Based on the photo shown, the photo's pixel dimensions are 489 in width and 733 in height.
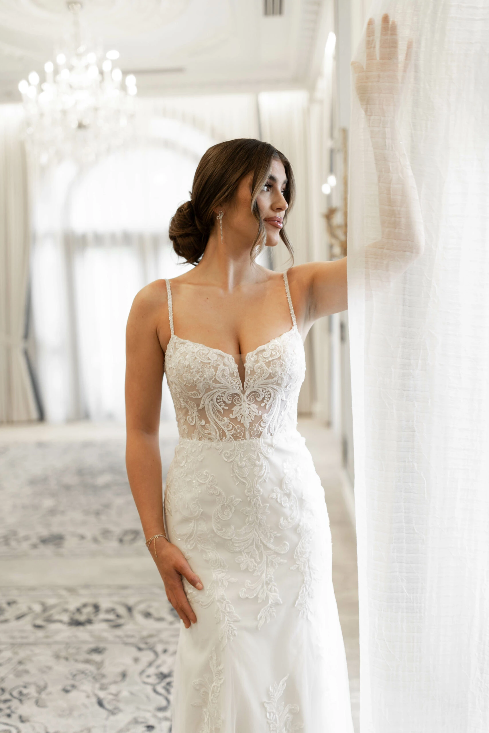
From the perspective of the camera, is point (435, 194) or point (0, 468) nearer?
point (435, 194)

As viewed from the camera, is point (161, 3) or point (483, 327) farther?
point (161, 3)

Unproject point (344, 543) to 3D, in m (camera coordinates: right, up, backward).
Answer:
(0.60, -1.06, -3.59)

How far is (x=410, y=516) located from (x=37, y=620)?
2498 mm

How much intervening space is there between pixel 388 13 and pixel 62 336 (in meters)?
7.40

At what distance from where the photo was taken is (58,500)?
4625 mm

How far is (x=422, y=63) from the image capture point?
938mm

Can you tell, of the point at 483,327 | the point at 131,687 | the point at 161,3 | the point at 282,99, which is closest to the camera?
the point at 483,327

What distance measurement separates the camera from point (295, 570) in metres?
1.36

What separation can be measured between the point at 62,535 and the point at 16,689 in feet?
5.31

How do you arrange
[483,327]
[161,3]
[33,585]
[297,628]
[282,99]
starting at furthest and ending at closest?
[282,99] → [161,3] → [33,585] → [297,628] → [483,327]

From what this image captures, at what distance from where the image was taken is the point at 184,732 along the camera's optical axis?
1.37 metres

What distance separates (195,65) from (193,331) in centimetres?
629

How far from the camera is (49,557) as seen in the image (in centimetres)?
362

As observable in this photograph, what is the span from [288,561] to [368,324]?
61cm

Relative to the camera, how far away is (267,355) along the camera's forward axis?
1.37m

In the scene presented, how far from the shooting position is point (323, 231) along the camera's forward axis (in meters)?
6.50

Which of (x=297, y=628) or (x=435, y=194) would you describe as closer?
(x=435, y=194)

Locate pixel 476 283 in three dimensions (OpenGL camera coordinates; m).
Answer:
(0.36, 0.13, -0.93)

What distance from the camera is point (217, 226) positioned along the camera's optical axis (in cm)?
150

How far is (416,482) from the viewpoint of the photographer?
97 centimetres

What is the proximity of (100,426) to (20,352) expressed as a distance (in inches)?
58.2

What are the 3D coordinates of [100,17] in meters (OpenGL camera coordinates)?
(-1.30, 3.15, -5.42)
